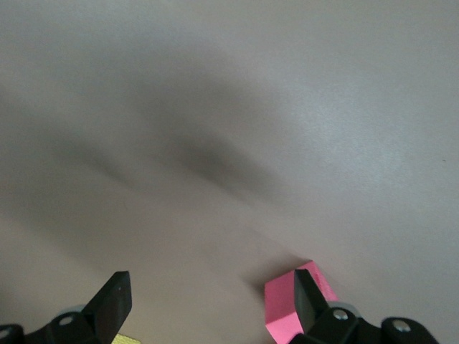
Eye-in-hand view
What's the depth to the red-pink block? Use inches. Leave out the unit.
9.5
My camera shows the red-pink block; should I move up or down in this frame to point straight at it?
down
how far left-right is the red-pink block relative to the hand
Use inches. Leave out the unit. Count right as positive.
2.2
